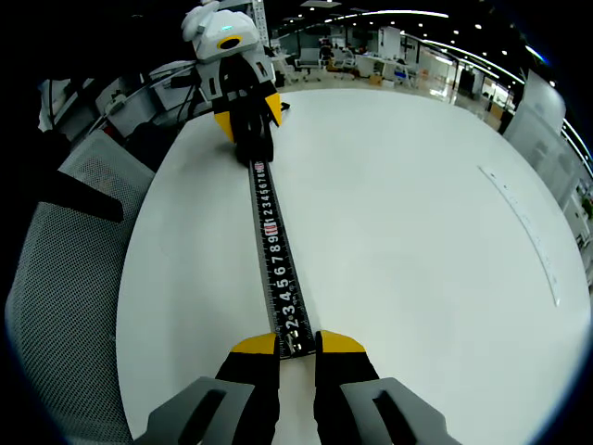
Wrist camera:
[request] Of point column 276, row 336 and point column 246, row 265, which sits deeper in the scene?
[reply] point column 246, row 265
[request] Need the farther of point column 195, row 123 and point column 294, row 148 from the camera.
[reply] point column 195, row 123
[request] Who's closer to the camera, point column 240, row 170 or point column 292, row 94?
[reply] point column 240, row 170
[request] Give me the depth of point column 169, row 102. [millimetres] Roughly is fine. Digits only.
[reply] 839
